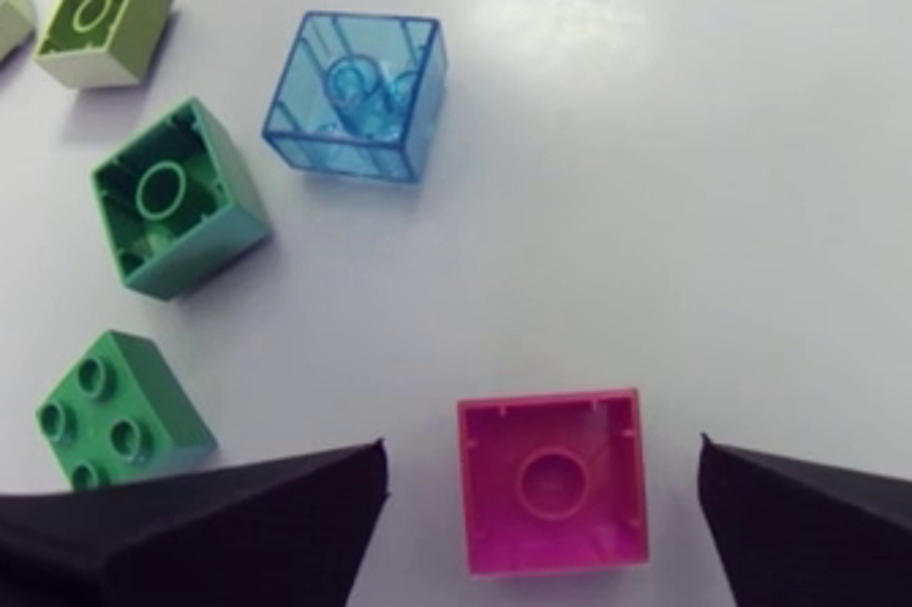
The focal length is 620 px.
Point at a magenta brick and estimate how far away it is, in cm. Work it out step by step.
Position in the image: (554, 507)
Opposite edges: (463, 490), (642, 479)
Span in the image = √((642 − 463)² + (490 − 479)²) = 179 px
Physical span ≈ 3.2 cm
Distance = focal length × physical span / span in the image = 620 × 3.2 / 179 = 11.1 cm
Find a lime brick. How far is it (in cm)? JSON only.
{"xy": [104, 17], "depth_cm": 12.3}
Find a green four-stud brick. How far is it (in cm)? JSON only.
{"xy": [126, 409], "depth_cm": 10.7}
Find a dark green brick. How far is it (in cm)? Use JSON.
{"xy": [178, 197], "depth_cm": 11.3}
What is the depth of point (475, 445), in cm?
10.6
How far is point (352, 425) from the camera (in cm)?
12.6
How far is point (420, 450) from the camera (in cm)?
12.5
